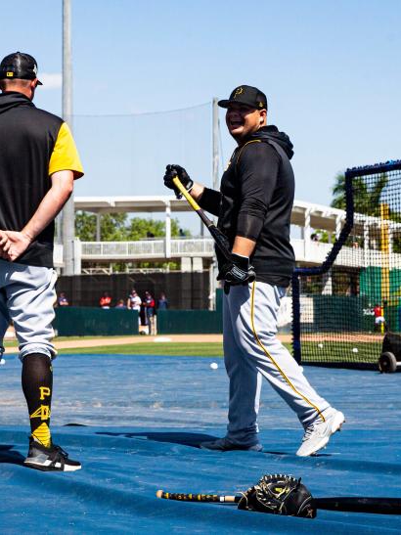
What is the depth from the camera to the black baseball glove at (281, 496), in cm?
340.4
